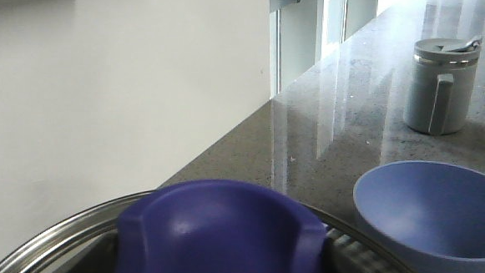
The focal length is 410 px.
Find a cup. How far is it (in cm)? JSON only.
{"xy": [443, 75], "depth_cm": 57.6}
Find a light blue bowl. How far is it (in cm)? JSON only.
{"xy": [421, 207], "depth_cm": 43.0}
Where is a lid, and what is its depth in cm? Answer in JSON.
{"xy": [428, 48], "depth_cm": 60.0}
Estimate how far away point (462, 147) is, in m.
0.574
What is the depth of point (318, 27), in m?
1.696
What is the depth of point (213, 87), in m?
0.611
